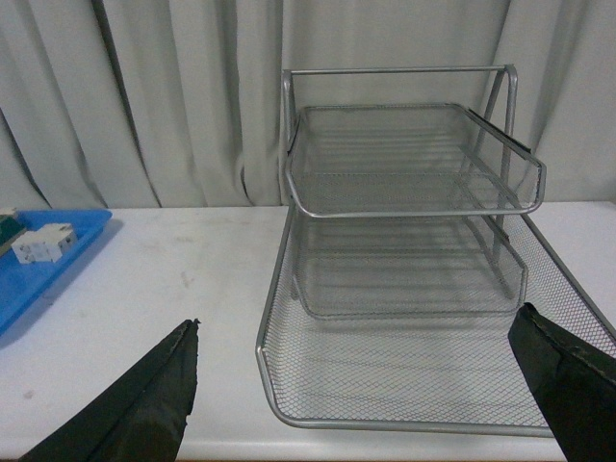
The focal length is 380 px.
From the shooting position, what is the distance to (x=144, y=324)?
18.38 inches

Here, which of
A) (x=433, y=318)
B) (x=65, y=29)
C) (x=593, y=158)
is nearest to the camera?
(x=433, y=318)

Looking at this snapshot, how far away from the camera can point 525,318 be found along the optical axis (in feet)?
0.303

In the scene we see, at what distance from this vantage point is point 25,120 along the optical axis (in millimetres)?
614

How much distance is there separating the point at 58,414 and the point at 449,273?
1.570ft

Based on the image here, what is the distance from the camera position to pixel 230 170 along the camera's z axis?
2.165 ft

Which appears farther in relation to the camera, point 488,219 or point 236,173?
point 236,173

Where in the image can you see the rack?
(409, 192)

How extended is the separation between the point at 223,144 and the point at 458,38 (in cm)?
38.9

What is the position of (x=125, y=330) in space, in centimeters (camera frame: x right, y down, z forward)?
(-22.0, 11.4, 45.9)

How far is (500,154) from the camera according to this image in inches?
17.90

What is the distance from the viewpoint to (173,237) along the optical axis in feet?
2.077

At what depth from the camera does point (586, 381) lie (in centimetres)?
7.5

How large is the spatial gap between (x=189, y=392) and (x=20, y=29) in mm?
670

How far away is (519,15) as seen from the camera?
20.32 inches

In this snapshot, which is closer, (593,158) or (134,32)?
(134,32)

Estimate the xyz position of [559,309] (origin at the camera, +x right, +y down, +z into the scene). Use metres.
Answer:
(0.212, 0.062, 0.320)

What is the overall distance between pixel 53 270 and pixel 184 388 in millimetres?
535
